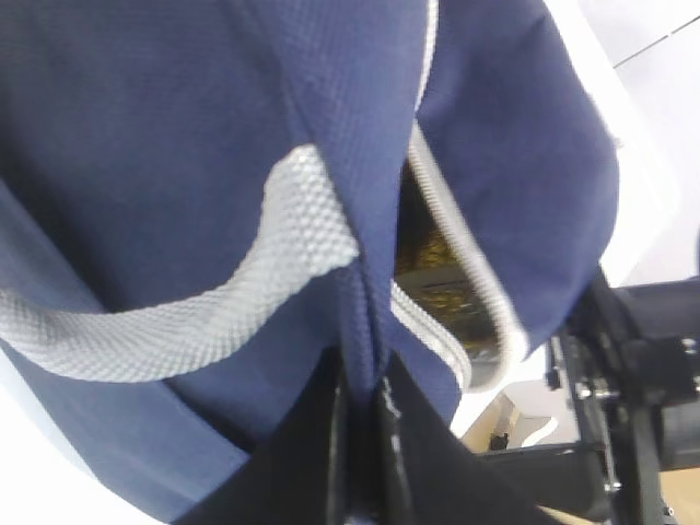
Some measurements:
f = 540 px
Taking depth into account, what's the distance between the surface at (365, 418) and the surface at (361, 322)?
Taking depth into account, the surface at (365, 418) and the surface at (361, 322) are 18 mm apart.

Can you tell how far the surface at (422, 509) is from the camera?
Looking through the camera, the surface at (422, 509) is about 63 mm away.

In this picture, how far from the camera is the surface at (361, 322)?
The surface at (361, 322) lies at roughly 91 mm from the camera.

